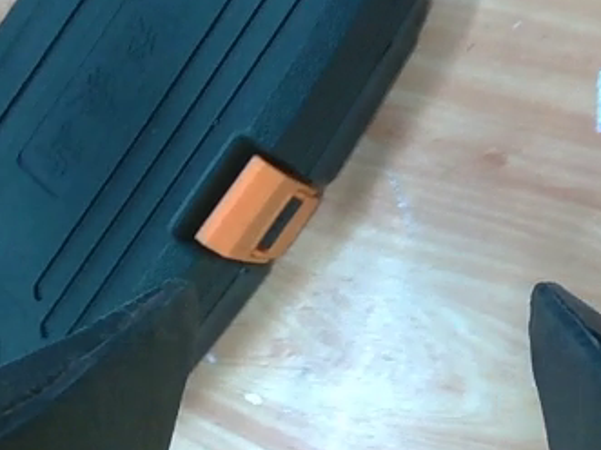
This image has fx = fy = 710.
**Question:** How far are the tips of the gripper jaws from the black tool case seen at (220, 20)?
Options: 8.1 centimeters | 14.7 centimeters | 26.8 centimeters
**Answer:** 14.7 centimeters

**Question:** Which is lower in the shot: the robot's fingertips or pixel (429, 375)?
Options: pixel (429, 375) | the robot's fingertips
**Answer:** pixel (429, 375)

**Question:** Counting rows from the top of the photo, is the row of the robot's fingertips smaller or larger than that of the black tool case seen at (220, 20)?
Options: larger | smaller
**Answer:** larger

